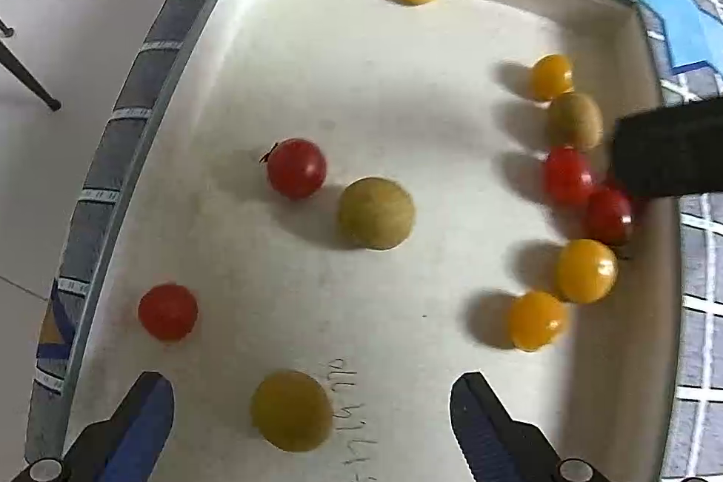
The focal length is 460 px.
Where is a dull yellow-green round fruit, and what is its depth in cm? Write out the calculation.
Pixel: (288, 408)
Edges: (250, 411), (331, 411)
Size in pixels = 331 − 250 = 81 px
Physical size ≈ 2.5 cm
Distance from the camera = focal length × physical size ÷ size in pixels = 460 × 2.5 ÷ 81 = 14.2 cm
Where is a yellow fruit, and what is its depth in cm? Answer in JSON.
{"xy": [584, 261], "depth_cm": 14.4}
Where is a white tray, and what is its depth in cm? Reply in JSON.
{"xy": [308, 44], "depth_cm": 19.5}
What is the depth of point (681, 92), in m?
0.184
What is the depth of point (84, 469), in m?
0.072
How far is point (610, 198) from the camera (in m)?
0.150
